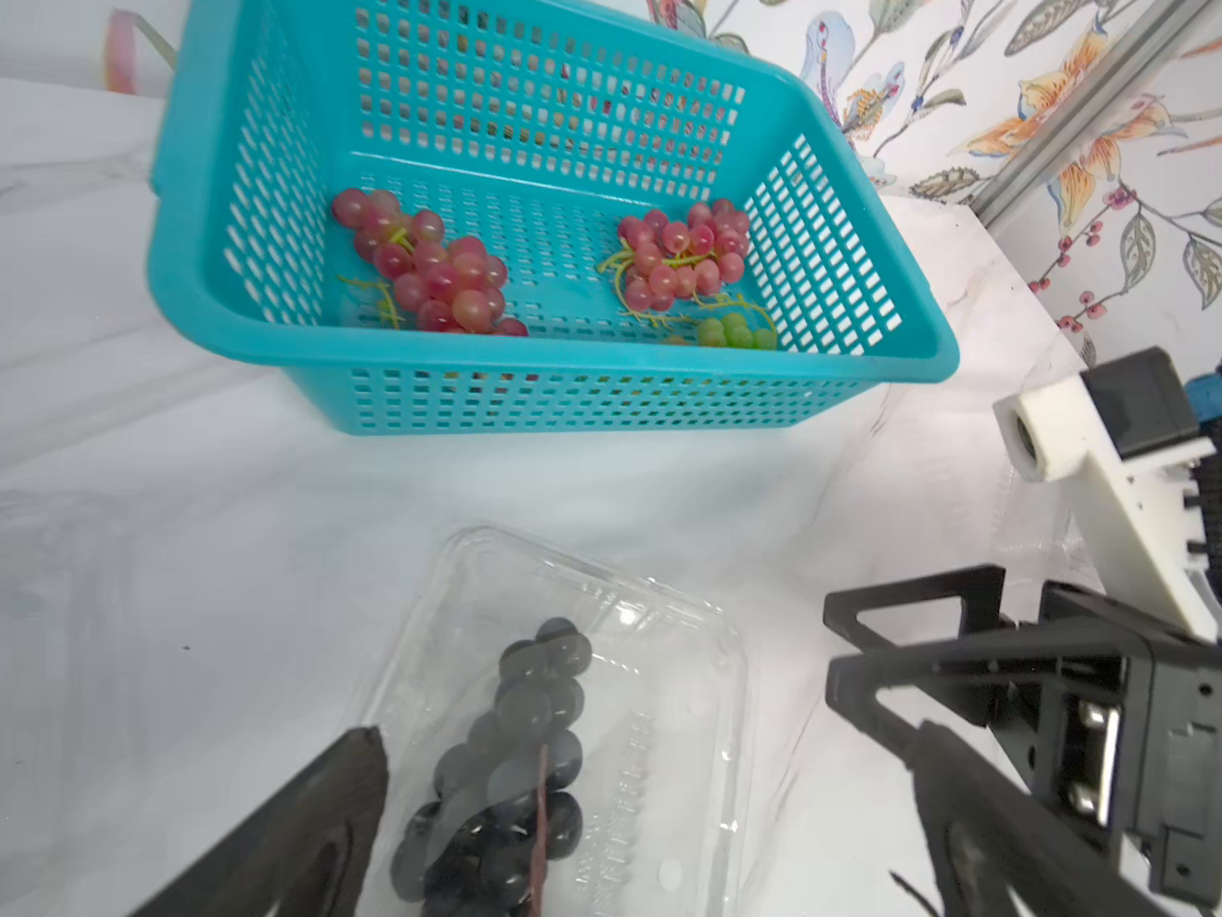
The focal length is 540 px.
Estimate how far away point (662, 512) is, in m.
0.303
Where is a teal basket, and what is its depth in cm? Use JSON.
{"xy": [537, 115], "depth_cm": 35.6}
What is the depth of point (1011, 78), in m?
0.545
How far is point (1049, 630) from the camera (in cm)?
15.4
